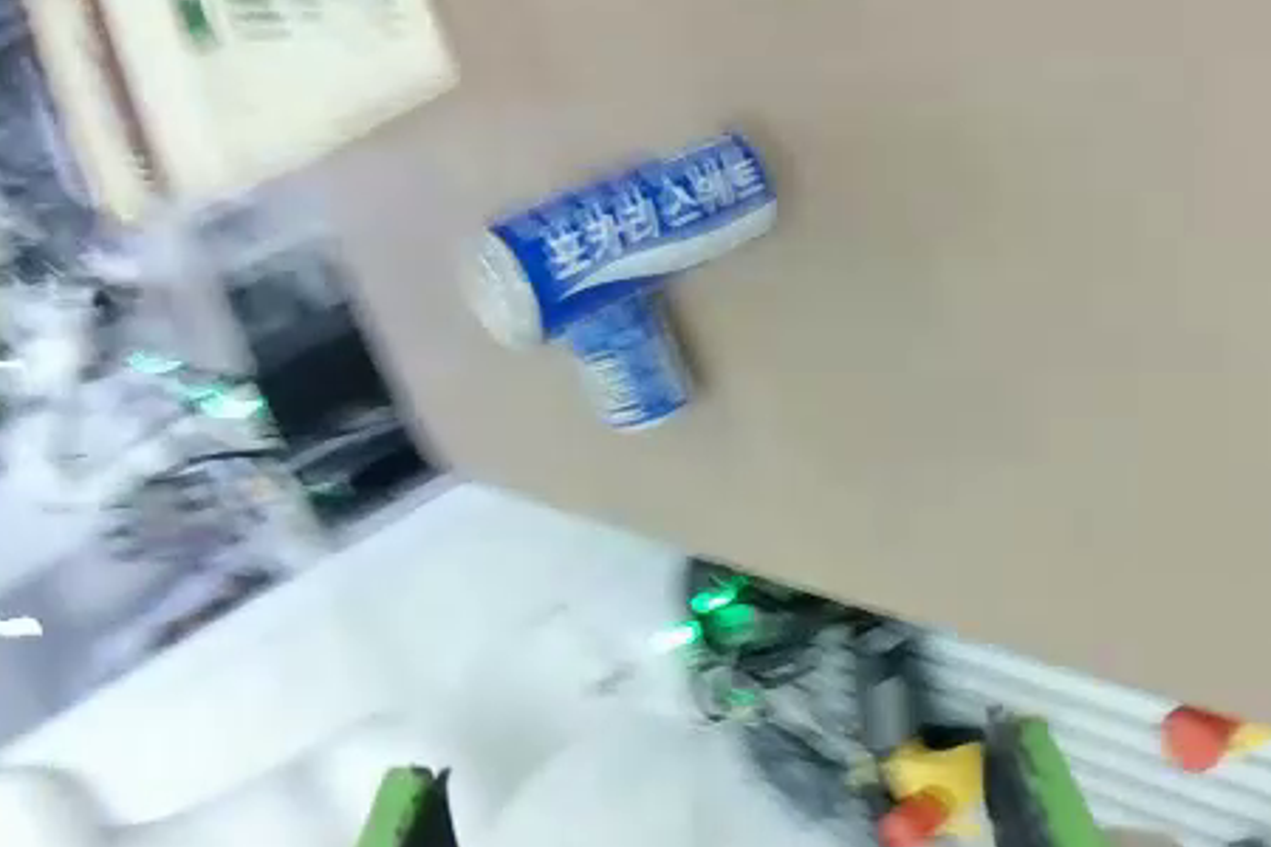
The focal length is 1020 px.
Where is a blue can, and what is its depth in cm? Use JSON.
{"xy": [552, 263], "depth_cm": 38.2}
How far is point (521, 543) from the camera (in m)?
2.011
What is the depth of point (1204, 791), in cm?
61.5
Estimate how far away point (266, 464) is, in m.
2.919
